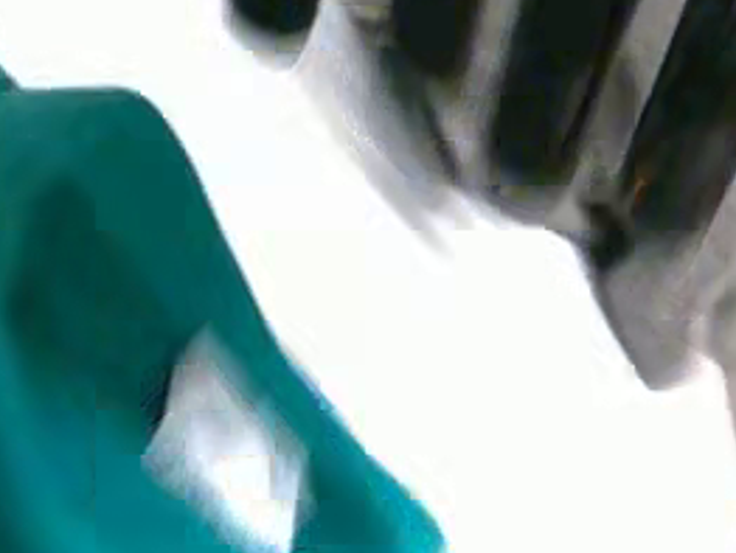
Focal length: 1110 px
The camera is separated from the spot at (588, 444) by 0.480 meters.
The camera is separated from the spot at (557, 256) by 0.532 meters.
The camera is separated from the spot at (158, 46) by 0.298 meters.
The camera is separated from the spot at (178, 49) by 0.306 meters.
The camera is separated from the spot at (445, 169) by 0.438 meters.
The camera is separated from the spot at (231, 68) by 0.327 meters.
